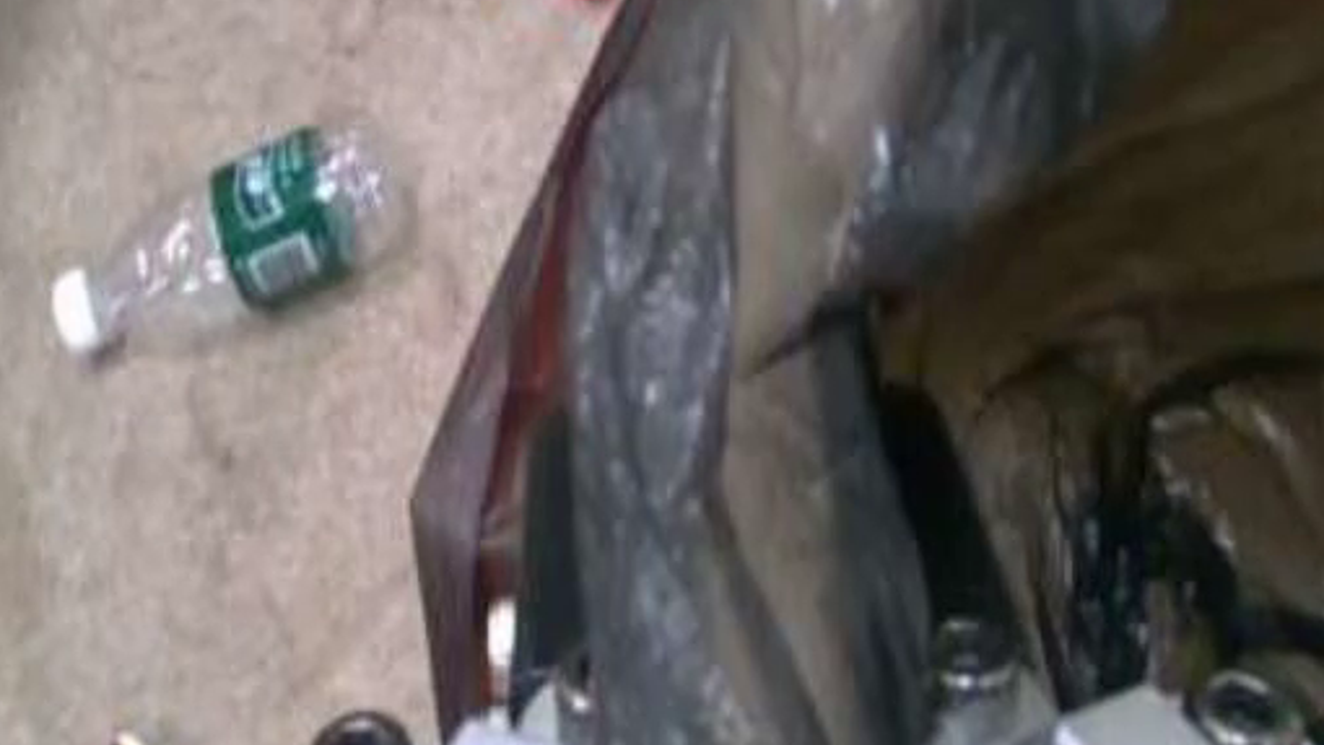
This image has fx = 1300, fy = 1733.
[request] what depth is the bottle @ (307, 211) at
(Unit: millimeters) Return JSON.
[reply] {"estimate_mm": 680}
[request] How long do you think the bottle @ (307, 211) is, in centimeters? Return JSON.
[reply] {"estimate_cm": 18.9}
